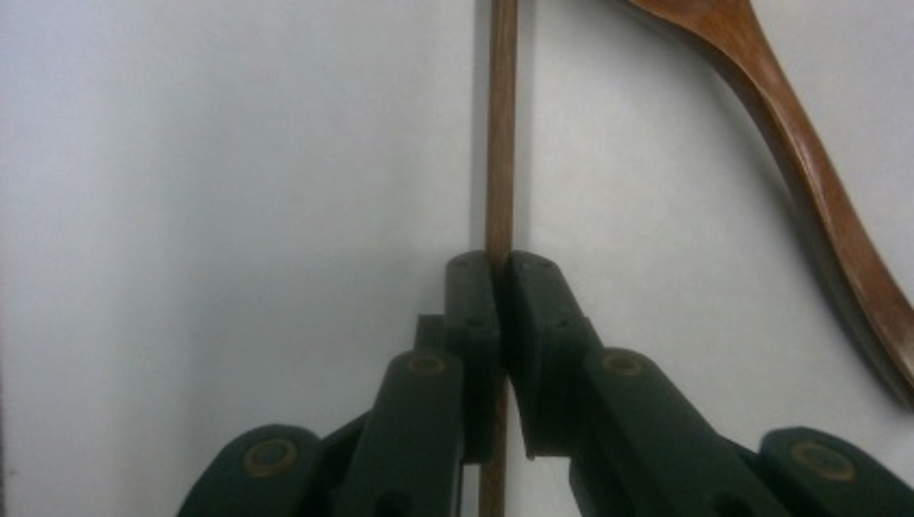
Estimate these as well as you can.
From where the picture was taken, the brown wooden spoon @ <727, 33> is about 100 millimetres away.
